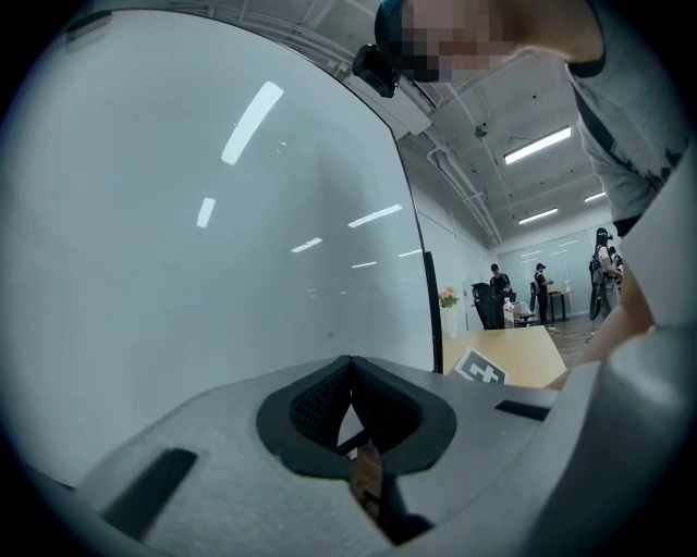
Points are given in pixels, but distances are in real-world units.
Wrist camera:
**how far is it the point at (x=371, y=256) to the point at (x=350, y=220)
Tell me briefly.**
Just about 6.6 cm.

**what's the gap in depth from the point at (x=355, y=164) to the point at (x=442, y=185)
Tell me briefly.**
244.2 cm.

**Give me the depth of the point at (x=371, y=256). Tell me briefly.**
25.8 cm, roughly.

